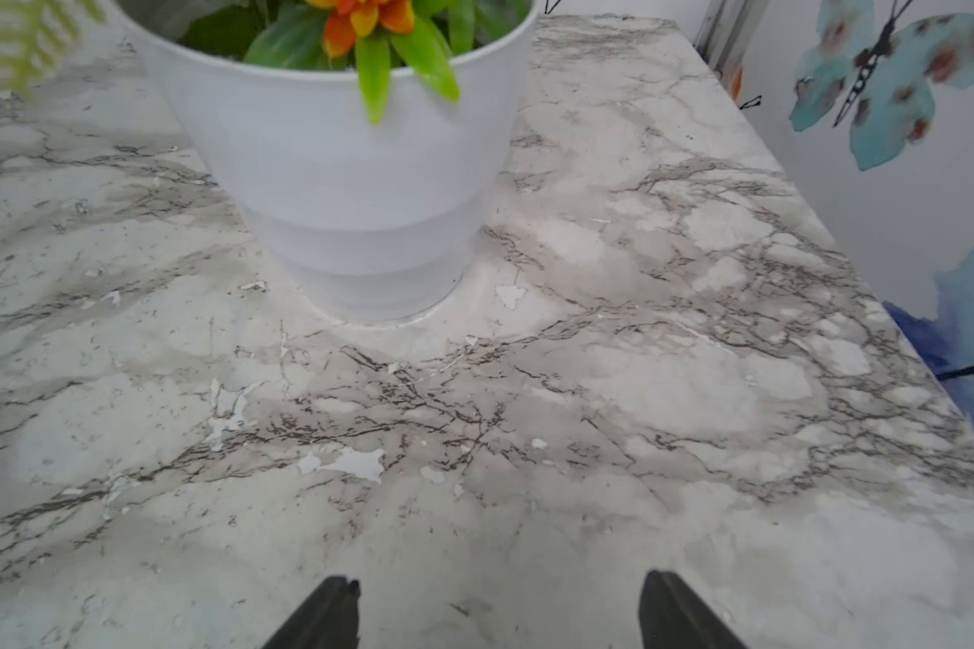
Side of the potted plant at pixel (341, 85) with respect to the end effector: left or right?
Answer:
Left
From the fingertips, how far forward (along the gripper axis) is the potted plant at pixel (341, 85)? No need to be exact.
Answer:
6 cm
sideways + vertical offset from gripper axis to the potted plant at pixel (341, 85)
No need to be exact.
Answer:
4 cm to the left and 10 cm up
